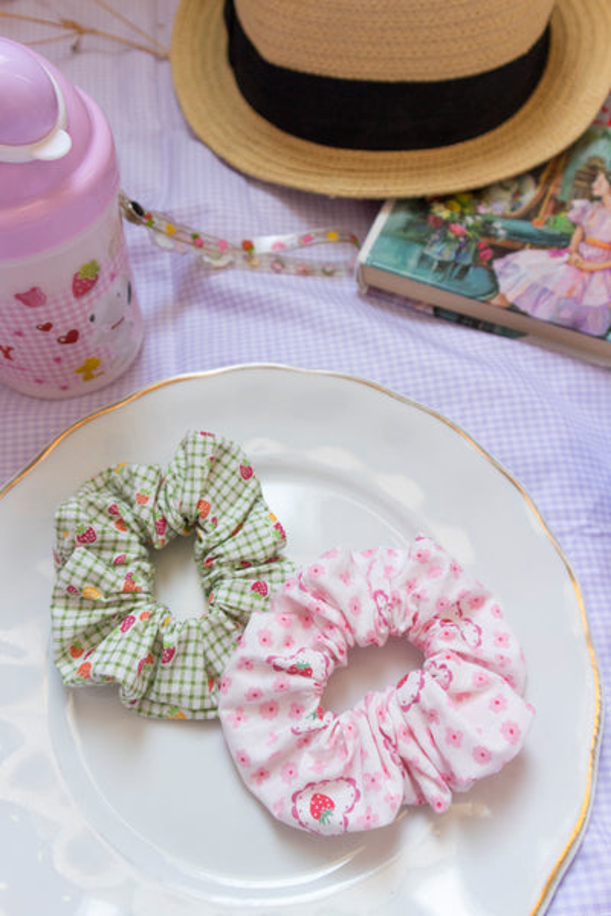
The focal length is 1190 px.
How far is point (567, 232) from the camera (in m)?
0.548
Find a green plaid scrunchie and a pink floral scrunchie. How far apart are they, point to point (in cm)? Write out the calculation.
Green plaid scrunchie: pixel (124, 574), depth ≈ 45.0 cm
Pink floral scrunchie: pixel (390, 721), depth ≈ 42.4 cm
Gap in the image plane ≈ 11.1 cm
Depth gap = 45.0 − 42.4 = 2.6 cm
Distance = √(gap in the image plane² + depth gap²) = √(11.1² + 2.6²) = 11.4 cm
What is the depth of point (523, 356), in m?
0.543
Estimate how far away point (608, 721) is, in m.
0.452
